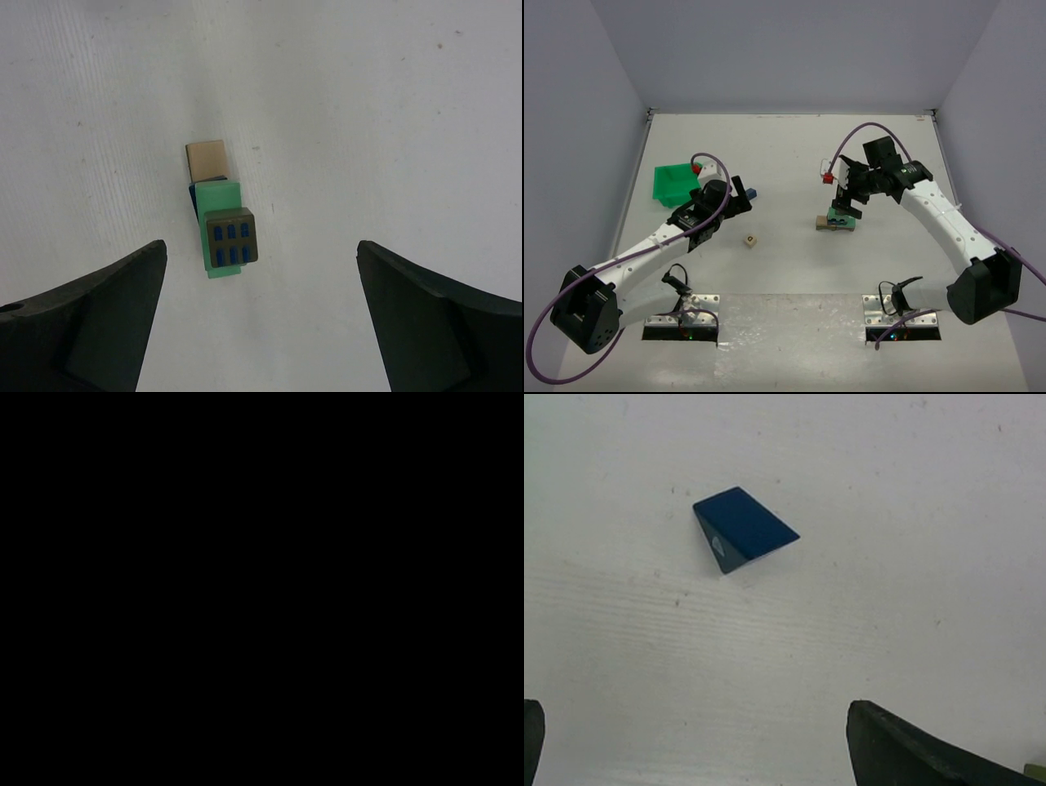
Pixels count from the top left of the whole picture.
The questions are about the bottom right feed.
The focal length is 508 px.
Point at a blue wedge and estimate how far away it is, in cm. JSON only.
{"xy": [745, 528], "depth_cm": 24.9}
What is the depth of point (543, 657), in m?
0.245
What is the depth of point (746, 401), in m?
0.279
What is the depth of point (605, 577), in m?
0.254
